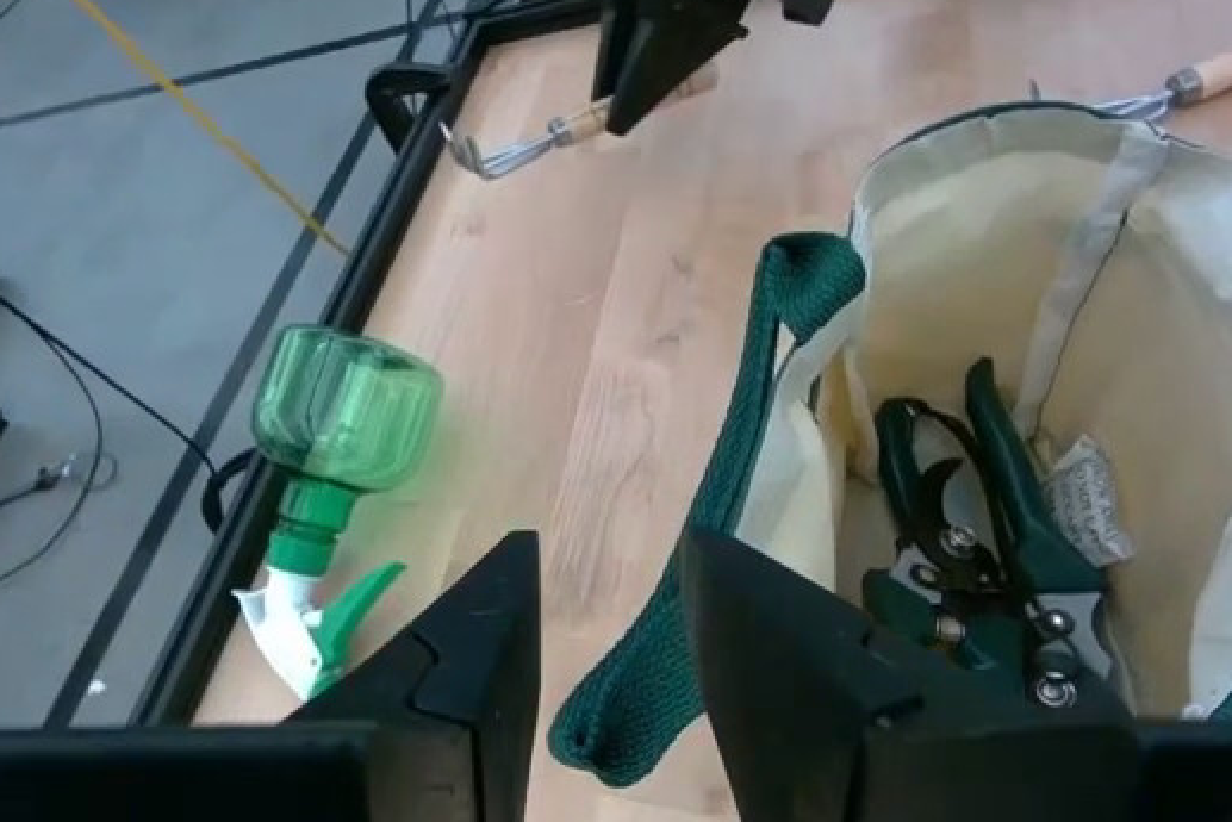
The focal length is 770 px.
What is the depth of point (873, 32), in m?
0.476
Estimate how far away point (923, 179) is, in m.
0.216
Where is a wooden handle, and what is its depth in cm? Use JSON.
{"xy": [582, 125], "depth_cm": 41.5}
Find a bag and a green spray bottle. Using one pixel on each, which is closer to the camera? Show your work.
Bag: at (1064, 246), depth ~ 22.7 cm
Green spray bottle: at (349, 396), depth ~ 36.3 cm
Compare the depths: 22.7 < 36.3
Closer to the camera: bag
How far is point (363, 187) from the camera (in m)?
2.222
